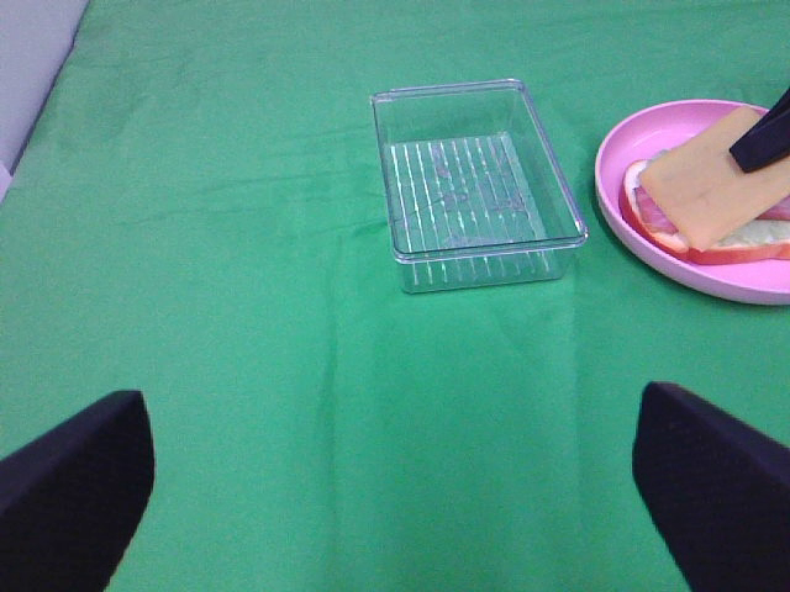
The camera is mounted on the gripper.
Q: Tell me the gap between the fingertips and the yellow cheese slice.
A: about 39.9 centimetres
